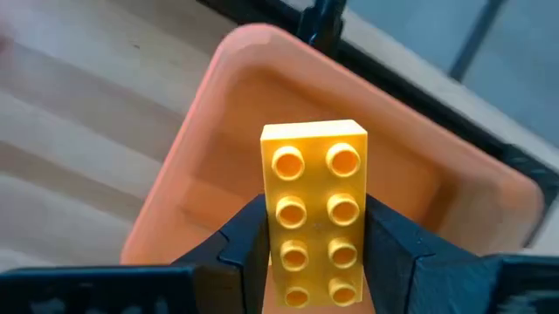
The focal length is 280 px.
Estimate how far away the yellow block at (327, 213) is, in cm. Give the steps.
Actual size ≈ 3.0 cm
Edges: (268, 216), (364, 212)
Size in pixels = sqrt((364 - 268)^2 + (216 - 212)^2) = 96 px
Distance from the camera = focal length * actual size / size in pixels = 280 * 3.0 / 96 = 8.8 cm
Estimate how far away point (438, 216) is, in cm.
21.3
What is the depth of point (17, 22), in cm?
15.7
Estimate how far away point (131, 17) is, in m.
0.168
